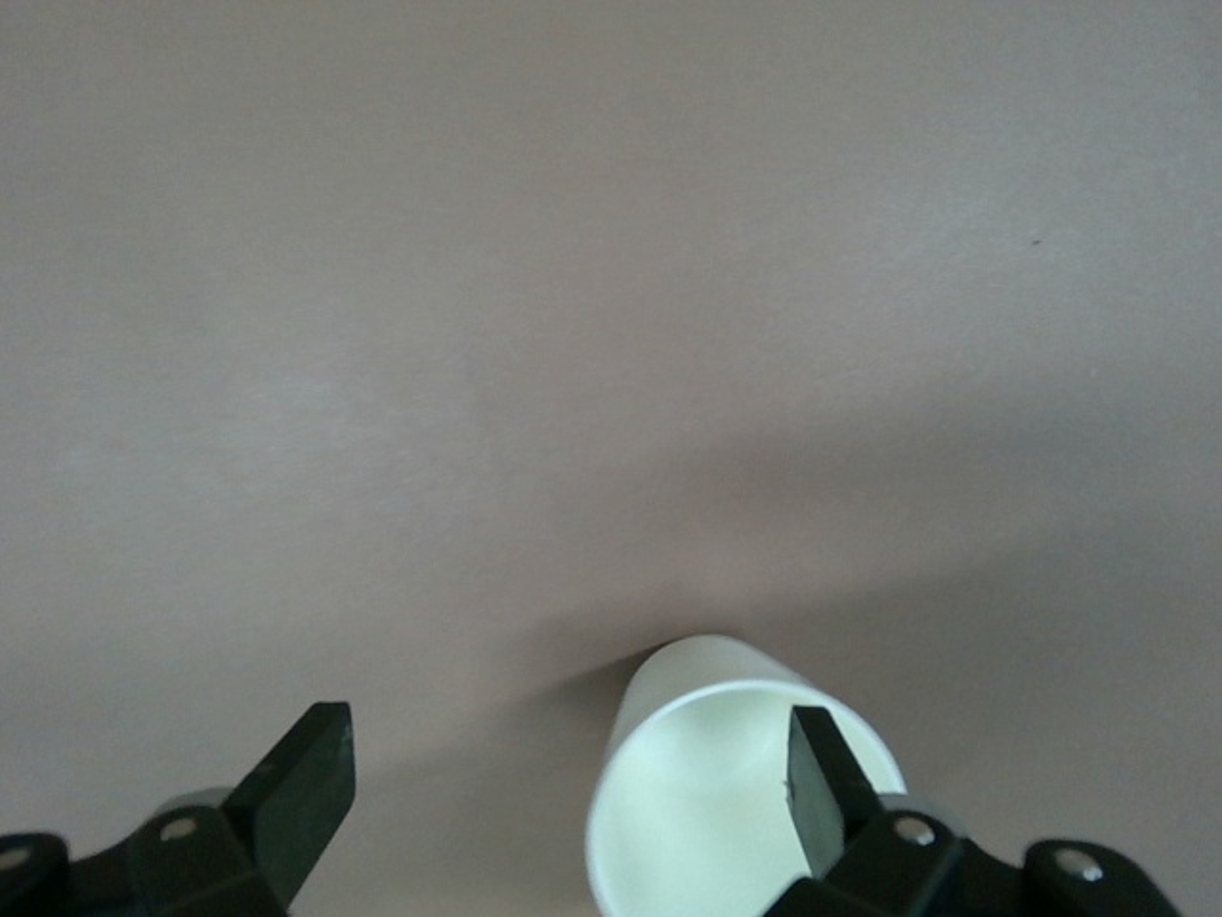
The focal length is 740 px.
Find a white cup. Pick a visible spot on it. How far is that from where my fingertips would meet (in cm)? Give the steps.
Where the fingertips would meet: pixel (570, 746), depth ≈ 16.4 cm
White cup: pixel (707, 749), depth ≈ 25.7 cm
Forward = object depth - fingertip depth = 25.7 - 16.4 = 9.3 cm
Right of the fingertips ≈ 4.2 cm
Down from the fingertips ≈ 3.6 cm
Distance = √(forward² + right² + down²) = √(9.3² + 4.2² + 3.6²) = 10.8 cm
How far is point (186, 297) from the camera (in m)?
0.252
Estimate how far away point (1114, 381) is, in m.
0.256
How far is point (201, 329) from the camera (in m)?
0.252
